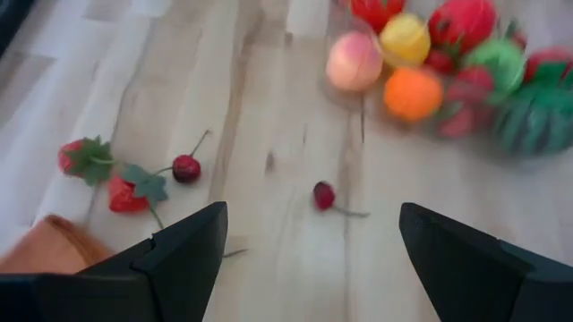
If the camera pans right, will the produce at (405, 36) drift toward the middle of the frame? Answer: Yes
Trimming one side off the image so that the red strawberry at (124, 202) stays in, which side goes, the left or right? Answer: Right
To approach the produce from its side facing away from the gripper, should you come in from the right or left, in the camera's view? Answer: Right
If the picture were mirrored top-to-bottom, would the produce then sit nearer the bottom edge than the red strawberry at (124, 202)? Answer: Yes
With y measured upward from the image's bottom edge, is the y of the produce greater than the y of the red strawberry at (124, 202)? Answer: Yes
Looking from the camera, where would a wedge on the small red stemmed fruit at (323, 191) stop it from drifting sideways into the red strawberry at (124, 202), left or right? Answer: Left
